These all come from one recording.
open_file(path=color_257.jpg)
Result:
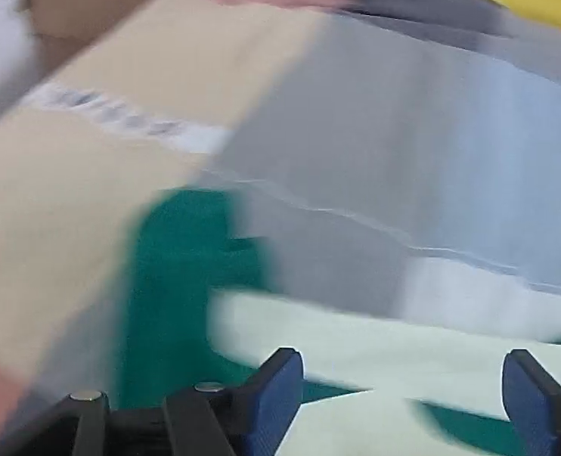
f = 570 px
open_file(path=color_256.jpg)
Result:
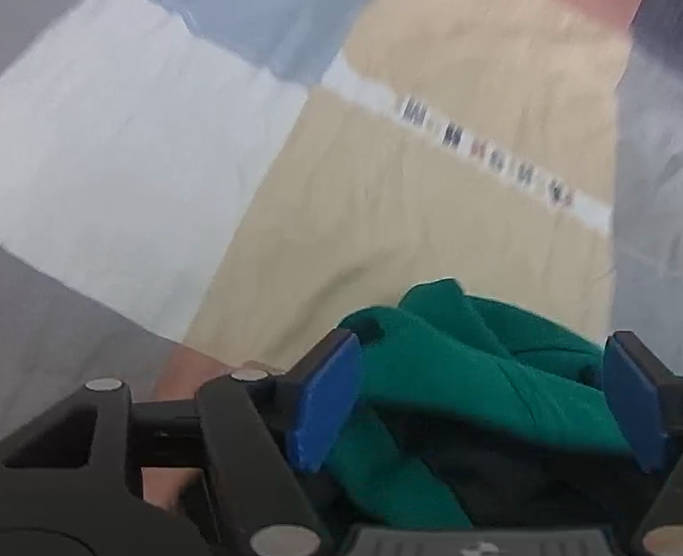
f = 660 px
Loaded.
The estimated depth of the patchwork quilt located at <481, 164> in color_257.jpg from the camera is 16 inches.
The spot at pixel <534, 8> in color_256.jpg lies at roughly 22 inches from the camera.
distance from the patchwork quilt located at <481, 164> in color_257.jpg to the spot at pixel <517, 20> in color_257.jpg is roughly 11 inches
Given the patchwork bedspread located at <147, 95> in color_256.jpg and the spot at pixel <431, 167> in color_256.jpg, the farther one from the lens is the spot at pixel <431, 167> in color_256.jpg.
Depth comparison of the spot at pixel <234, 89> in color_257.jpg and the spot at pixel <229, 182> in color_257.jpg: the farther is the spot at pixel <234, 89> in color_257.jpg.
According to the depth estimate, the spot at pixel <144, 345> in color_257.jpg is 12 inches from the camera.
